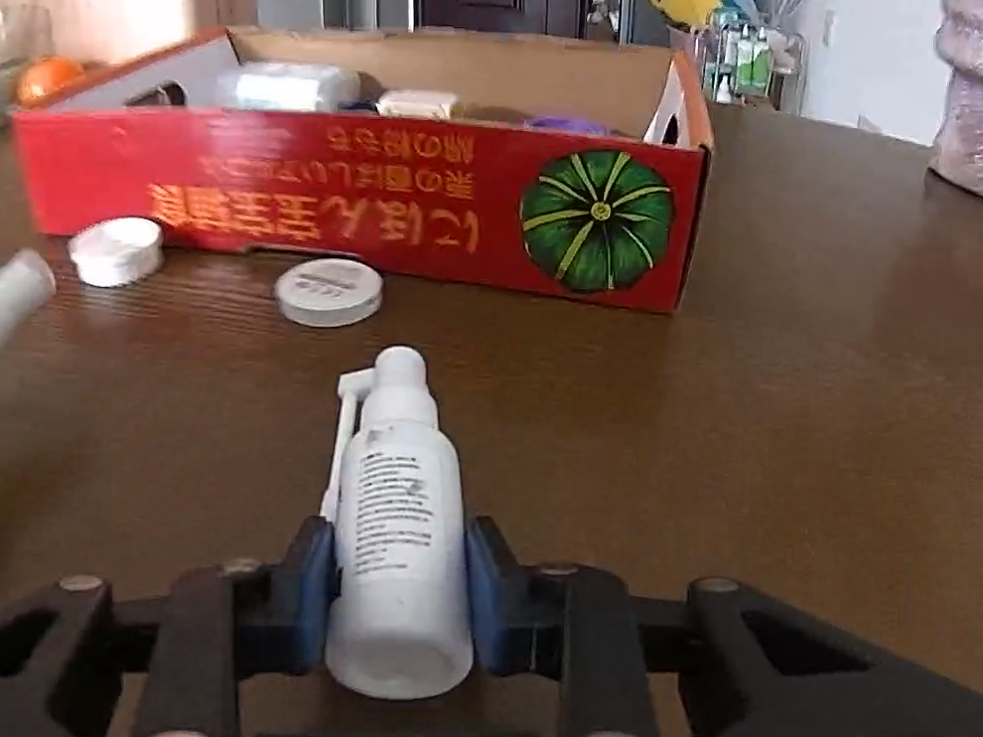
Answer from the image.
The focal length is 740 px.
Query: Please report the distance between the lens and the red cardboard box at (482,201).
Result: Roughly 27.8 cm
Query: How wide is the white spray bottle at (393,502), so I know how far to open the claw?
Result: Roughly 2.4 cm
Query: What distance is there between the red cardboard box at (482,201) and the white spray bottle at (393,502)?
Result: Roughly 17.2 cm
